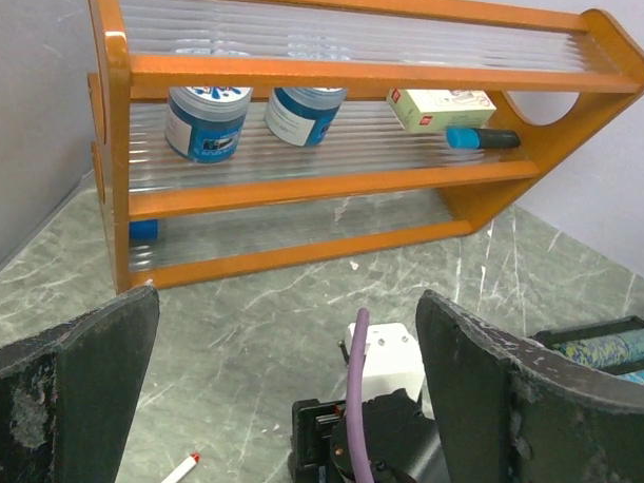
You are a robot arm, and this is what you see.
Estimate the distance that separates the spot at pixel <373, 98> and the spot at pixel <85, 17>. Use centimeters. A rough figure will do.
About 30 centimeters, straight-line.
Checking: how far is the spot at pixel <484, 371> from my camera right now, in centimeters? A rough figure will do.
9 centimeters from the camera.
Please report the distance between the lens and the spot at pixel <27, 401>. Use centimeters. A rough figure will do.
Somewhere near 8 centimeters.
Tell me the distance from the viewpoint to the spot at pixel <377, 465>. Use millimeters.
It's roughly 229 millimeters from the lens.
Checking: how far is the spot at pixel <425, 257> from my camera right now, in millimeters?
Roughly 636 millimeters.
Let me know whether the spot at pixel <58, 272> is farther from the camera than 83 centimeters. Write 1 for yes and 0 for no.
0
